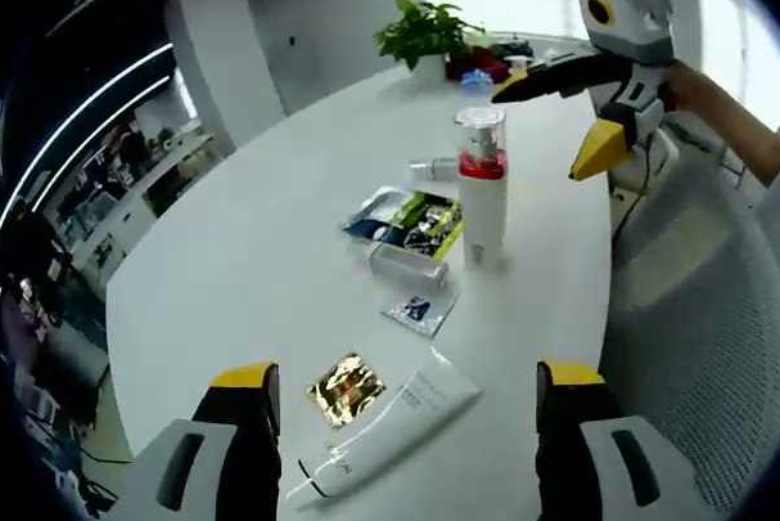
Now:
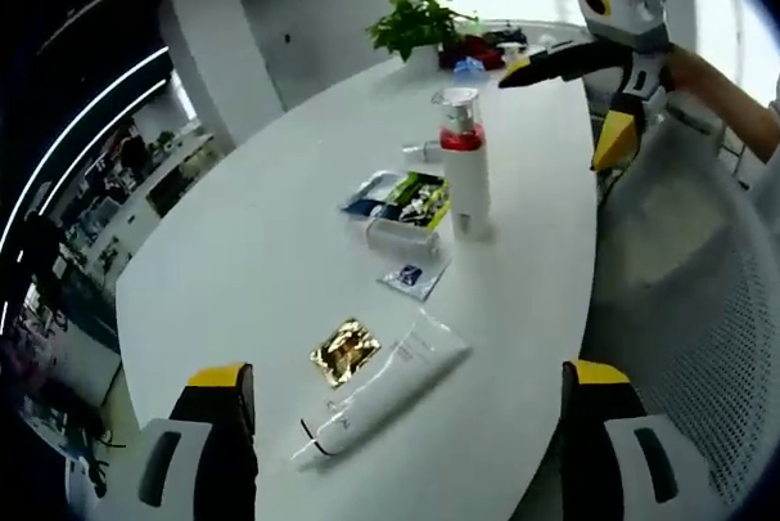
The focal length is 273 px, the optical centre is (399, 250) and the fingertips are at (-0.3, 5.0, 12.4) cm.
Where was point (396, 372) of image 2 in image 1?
[402, 416]
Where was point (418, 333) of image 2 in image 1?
[425, 375]
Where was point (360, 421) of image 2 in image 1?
[362, 466]
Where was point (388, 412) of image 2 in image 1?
[392, 457]
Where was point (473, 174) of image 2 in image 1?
[491, 203]
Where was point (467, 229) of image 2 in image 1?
[479, 261]
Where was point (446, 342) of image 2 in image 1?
[455, 385]
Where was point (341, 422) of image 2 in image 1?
[342, 467]
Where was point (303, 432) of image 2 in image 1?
[300, 472]
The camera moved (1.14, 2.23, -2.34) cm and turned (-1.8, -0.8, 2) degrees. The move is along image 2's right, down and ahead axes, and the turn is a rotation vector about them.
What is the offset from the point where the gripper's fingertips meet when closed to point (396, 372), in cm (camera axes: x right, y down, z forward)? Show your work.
Same point in image 1: (402, 416)
Lens distortion: too large to triangulate
Depth by eye: about 21.1 cm
Right of the camera: about -0.2 cm
Down from the camera: about 10.2 cm
Offset = (right, down, depth) - fingertips = (-0.2, 10.2, 21.1) - (-0.3, 5.0, 12.4) = (0.1, 5.2, 8.7) cm
Between the fingers? no
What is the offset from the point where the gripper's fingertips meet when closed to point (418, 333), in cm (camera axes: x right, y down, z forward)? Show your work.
Same point in image 1: (425, 375)
Lens distortion: too large to triangulate
Depth by eye: about 23.9 cm
Right of the camera: about 1.7 cm
Down from the camera: about 7.6 cm
Offset = (right, down, depth) - fingertips = (1.7, 7.6, 23.9) - (-0.3, 5.0, 12.4) = (2.0, 2.6, 11.5) cm
Between the fingers? no
